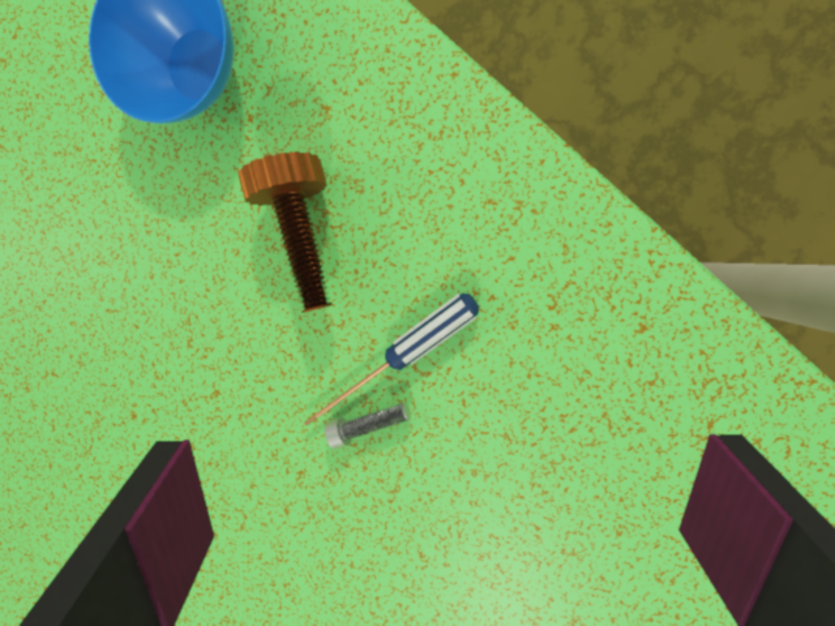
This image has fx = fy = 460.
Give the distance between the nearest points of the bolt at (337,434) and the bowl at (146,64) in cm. ~20.1 cm
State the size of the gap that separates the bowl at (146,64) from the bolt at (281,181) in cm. ~4.3 cm
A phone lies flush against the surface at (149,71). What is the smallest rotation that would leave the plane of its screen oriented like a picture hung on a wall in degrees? ~42 degrees
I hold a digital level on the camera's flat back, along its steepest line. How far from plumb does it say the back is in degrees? ~76 degrees
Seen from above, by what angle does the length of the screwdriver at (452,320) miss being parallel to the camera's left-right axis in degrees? ~37 degrees
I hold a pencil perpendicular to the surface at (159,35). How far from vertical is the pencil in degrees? ~46 degrees
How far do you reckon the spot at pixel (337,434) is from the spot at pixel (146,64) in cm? ~26.4 cm
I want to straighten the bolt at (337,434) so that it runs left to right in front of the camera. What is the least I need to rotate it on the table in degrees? ~22 degrees
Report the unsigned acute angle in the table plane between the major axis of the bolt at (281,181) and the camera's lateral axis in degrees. ~76 degrees
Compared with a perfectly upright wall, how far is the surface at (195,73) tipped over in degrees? ~90 degrees
